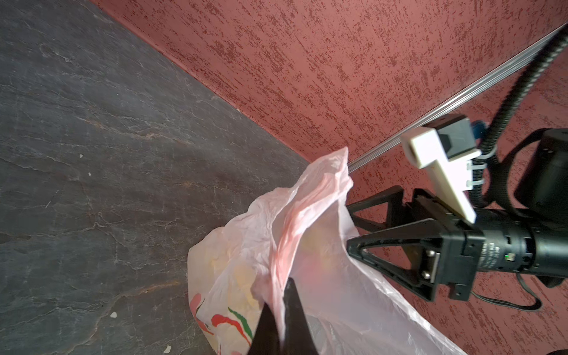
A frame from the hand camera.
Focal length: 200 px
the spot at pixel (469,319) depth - 23.6 inches
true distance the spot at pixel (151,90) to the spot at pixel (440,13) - 31.6 inches
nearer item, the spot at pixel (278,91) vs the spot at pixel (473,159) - The spot at pixel (473,159)
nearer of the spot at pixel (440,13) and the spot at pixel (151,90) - The spot at pixel (151,90)
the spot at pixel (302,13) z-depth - 20.7 inches
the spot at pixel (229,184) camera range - 19.3 inches
